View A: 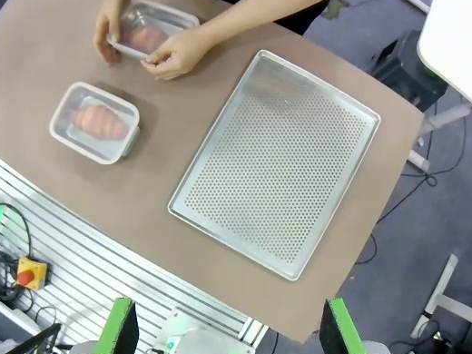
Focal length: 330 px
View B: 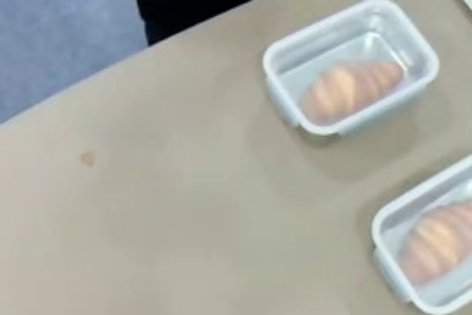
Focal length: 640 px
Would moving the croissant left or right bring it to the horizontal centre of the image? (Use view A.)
right

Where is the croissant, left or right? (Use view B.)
right

